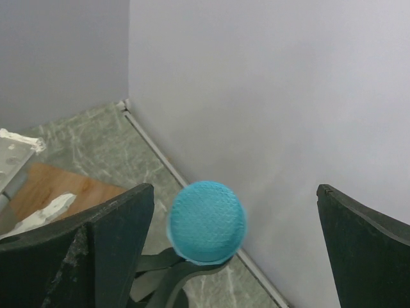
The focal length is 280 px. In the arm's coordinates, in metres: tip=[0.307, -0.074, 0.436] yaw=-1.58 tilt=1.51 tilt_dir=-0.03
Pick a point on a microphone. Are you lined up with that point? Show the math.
Microphone: pixel (207, 221)
Spot straight below the gripper: (229, 194)
Offset right in the image ≈ -0.010 m
Offset up in the image ≈ -0.015 m
Image right, in the arm's axes = (cos(yaw), sin(yaw)) = (cos(-1.58), sin(-1.58)) = (-0.009, -1.000)
Image up, in the arm's axes = (-sin(yaw), cos(yaw)) = (1.000, -0.009)
Move = offset right × image right + offset up × image up = -0.010 × (-0.009, -1.000) + (-0.015) × (1.000, -0.009) = (-0.015, 0.010) m
Goal = tip + move = (0.307, -0.074) + (-0.015, 0.010) = (0.292, -0.064) m
Distance to move = √((-0.015)² + 0.010²) = 0.018 m
Lined up (within 0.02 m)? 0.018 < 0.02, so yes
